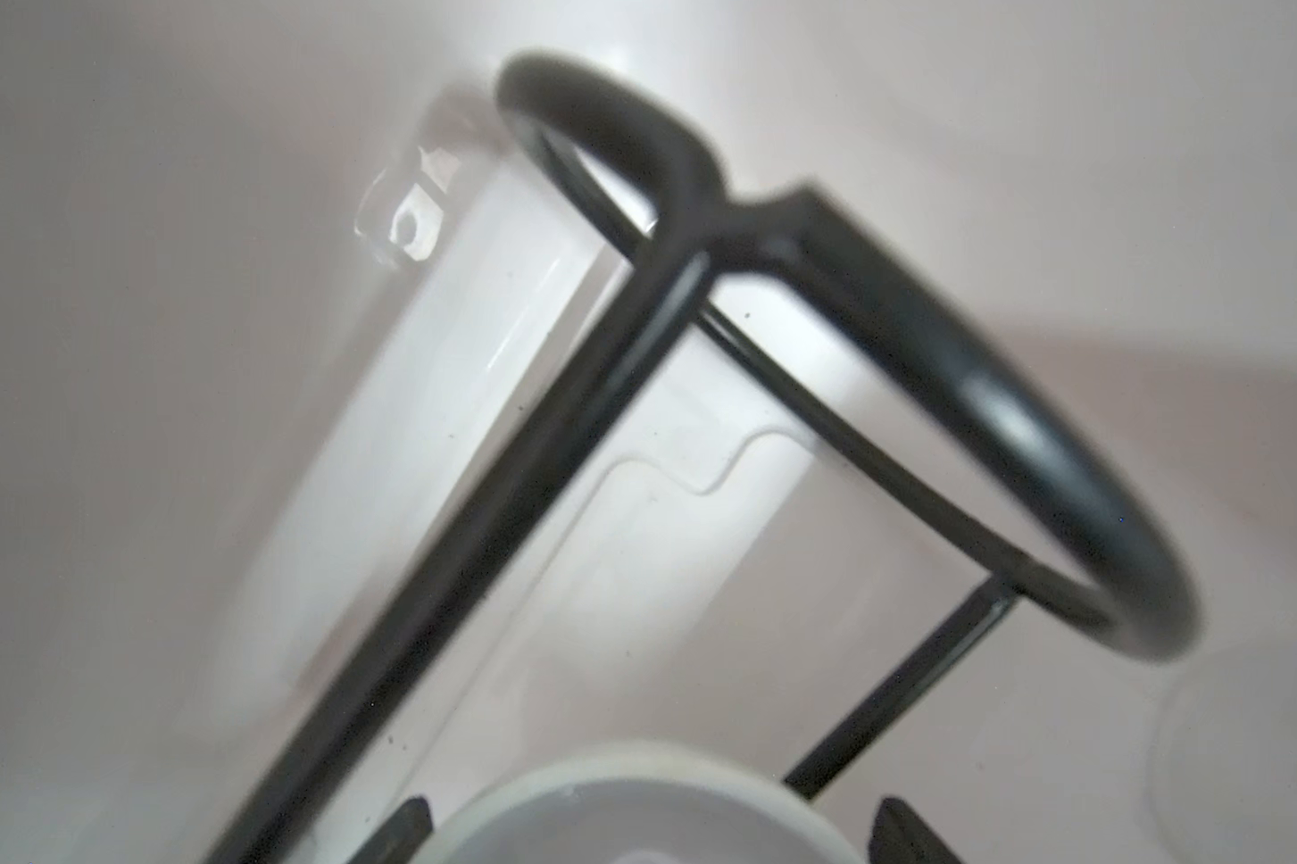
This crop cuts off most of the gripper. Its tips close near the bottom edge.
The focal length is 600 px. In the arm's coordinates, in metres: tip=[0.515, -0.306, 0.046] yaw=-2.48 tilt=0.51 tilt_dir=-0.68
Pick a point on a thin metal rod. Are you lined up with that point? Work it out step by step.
Thin metal rod: pixel (989, 599)
Spot straight below the gripper: (644, 835)
Gap right in the image ≈ 0.063 m
Gap up in the image ≈ 0.032 m
Image right, in the arm's axes = (cos(yaw), sin(yaw)) = (cos(-2.48), sin(-2.48)) = (-0.789, -0.614)
Image up, in the arm's axes = (-sin(yaw), cos(yaw)) = (0.614, -0.789)
Move = gap right * image right + gap up * image up = 0.063 * (-0.789, -0.614) + 0.032 * (0.614, -0.789) = (-0.030, -0.064) m
New position = tip + move = (0.515, -0.306) + (-0.030, -0.064) = (0.485, -0.370) m
Distance to move = sqrt((-0.030)^2 + (-0.064)^2) = 0.071 m
Lined up (within 0.02 m)? 0.071 >= 0.02, so no
